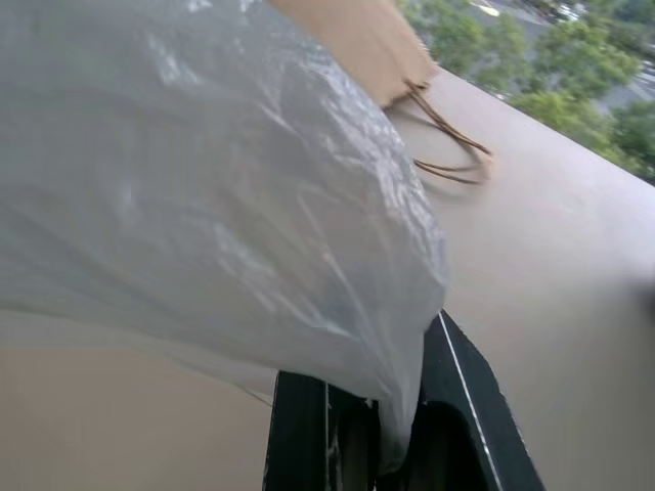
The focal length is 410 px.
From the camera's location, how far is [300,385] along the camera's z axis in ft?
0.210

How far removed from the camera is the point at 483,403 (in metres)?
0.060

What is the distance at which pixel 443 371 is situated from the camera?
6.4 centimetres

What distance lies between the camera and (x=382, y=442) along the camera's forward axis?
0.206 feet

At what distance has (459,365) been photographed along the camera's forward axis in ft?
0.214

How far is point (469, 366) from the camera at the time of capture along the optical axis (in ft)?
0.214

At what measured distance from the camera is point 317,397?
62 mm

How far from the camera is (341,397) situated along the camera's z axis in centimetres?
6.4
